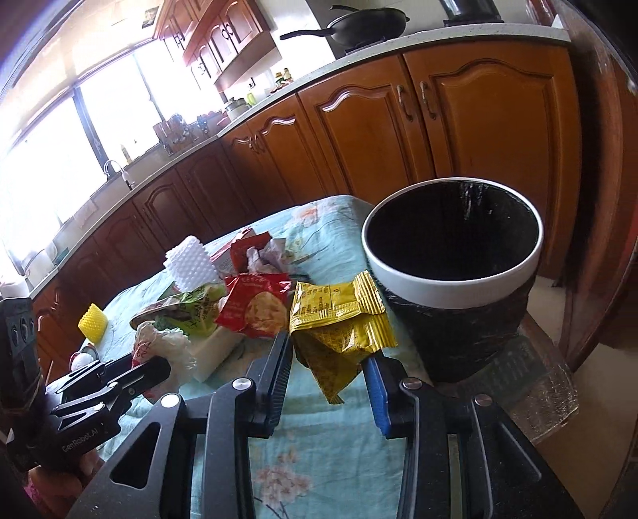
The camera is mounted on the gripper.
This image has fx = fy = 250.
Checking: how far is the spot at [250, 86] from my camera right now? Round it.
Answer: 157 centimeters
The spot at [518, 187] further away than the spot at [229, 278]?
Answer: yes
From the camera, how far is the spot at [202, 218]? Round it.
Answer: 150 centimeters
